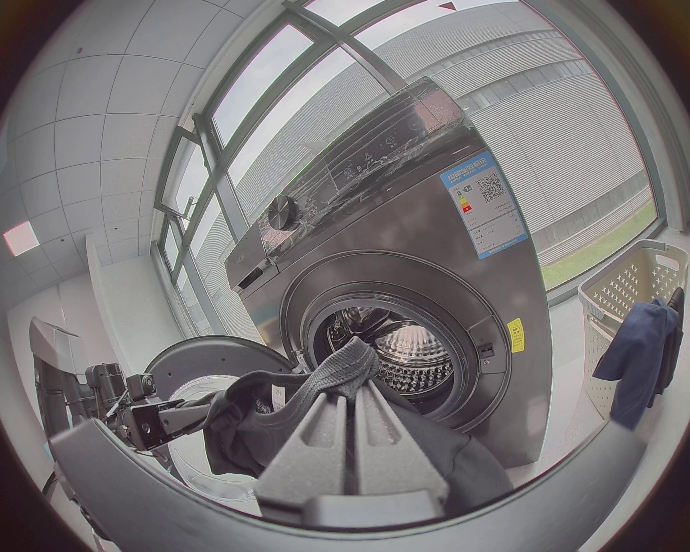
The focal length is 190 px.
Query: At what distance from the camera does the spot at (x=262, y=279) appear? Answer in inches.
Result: 15.0
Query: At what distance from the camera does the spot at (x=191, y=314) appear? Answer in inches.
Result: 107.2
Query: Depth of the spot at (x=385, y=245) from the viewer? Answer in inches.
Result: 9.6
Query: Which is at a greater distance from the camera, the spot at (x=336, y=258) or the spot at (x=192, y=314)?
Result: spot at (x=192, y=314)
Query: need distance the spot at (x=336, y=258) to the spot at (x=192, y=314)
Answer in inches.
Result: 146.6
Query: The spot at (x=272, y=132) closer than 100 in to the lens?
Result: yes
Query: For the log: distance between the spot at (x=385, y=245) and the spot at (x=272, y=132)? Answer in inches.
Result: 58.9
